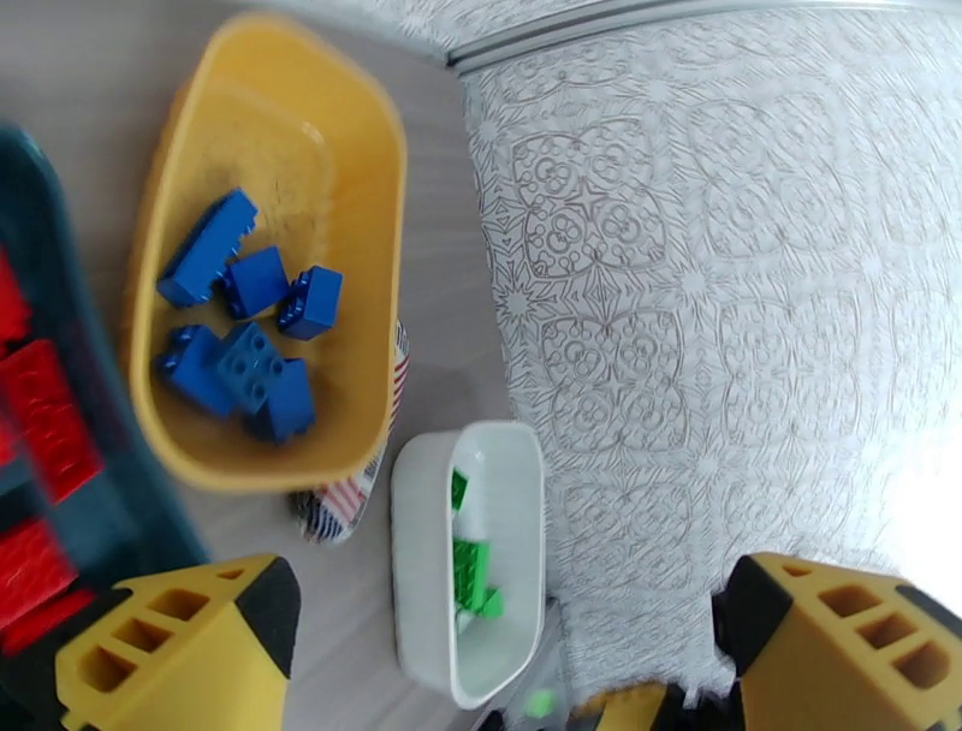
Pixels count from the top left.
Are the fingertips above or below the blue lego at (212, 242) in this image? below
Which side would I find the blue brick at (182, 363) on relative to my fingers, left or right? left
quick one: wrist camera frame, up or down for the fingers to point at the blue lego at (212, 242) up
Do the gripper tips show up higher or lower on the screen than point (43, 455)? lower
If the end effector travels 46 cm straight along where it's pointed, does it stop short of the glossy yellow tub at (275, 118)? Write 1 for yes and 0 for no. 0
